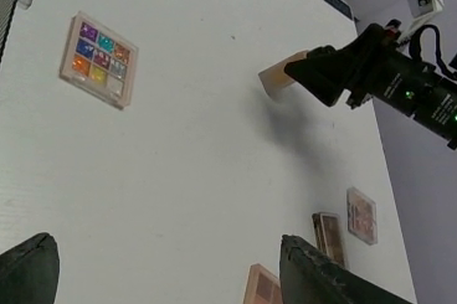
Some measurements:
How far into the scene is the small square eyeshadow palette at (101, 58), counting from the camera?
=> 18.2 inches
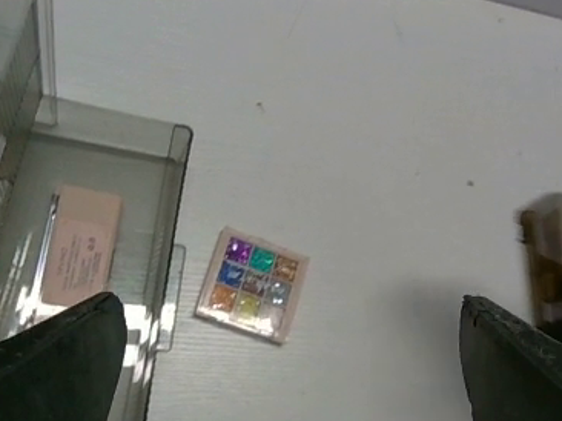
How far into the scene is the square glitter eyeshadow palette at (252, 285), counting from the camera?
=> 17.9 inches
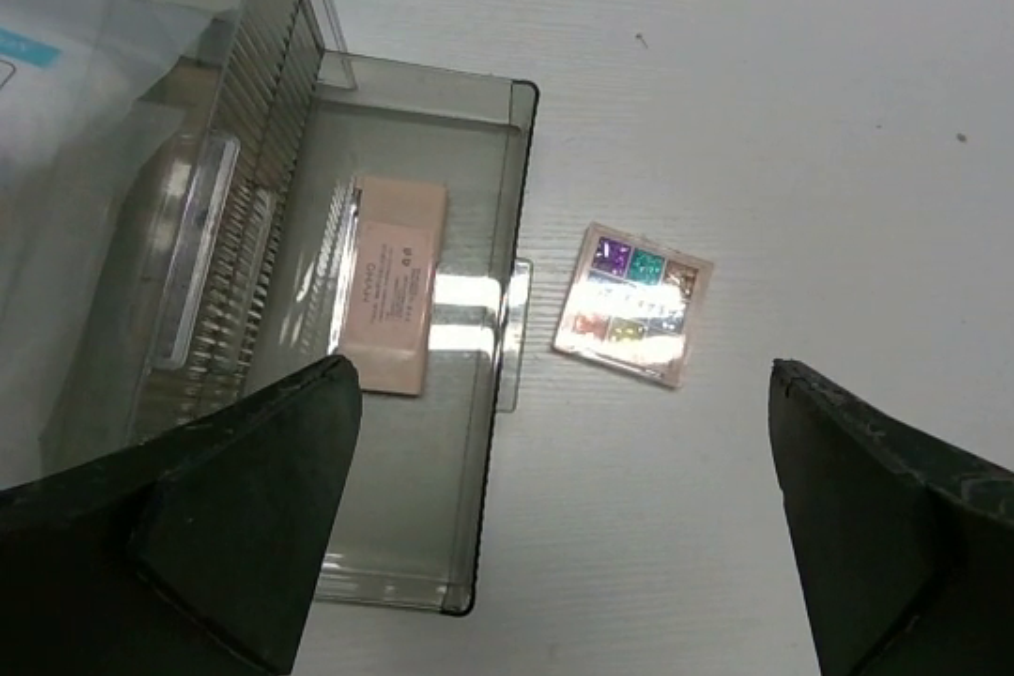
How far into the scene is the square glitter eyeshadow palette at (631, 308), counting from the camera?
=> 15.5 inches
